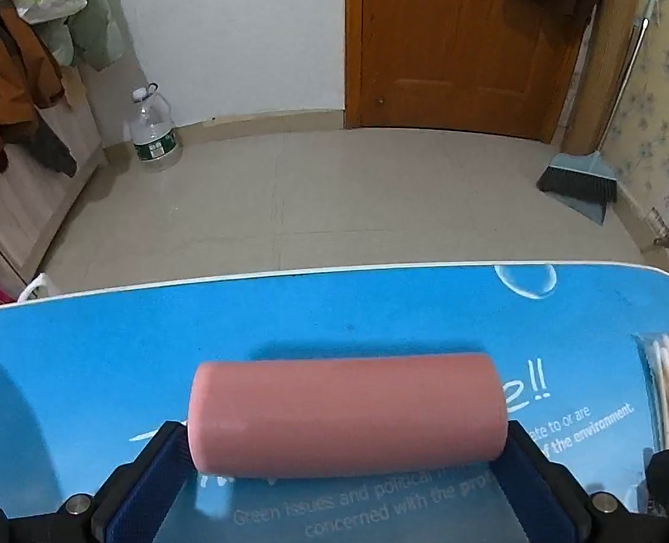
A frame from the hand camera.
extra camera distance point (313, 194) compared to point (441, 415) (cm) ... 101.4
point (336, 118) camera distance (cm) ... 133.2
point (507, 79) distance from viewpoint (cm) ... 118.1
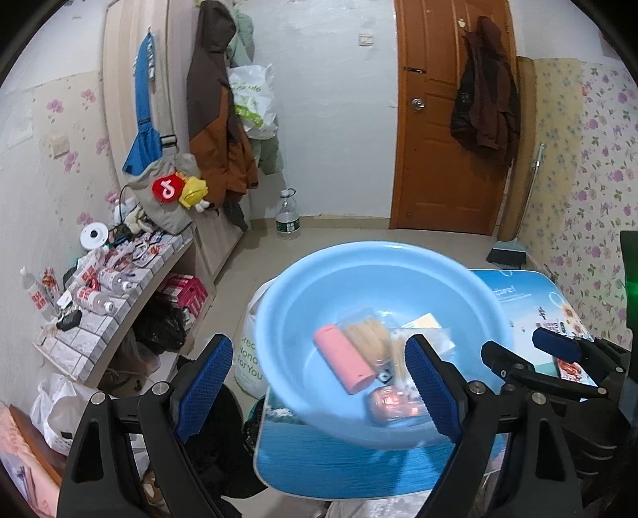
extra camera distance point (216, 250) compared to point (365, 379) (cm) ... 96.4
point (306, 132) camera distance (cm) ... 134.9
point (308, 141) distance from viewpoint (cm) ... 138.6
